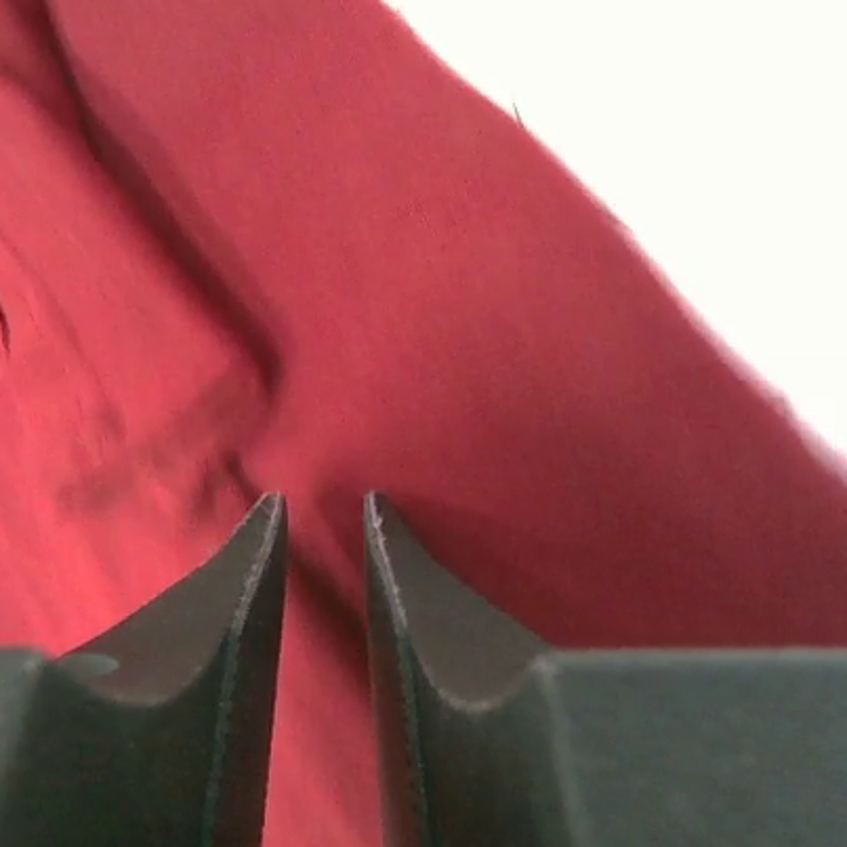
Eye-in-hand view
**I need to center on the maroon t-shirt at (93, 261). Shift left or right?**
left

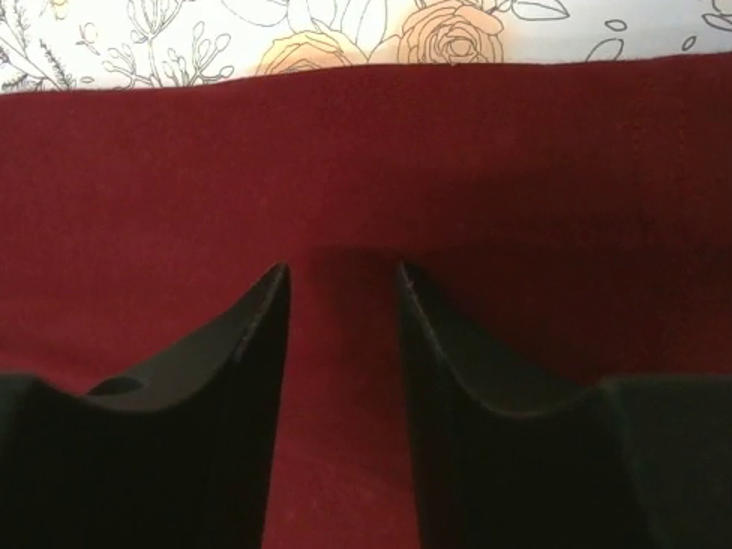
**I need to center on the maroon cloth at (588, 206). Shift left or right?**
right

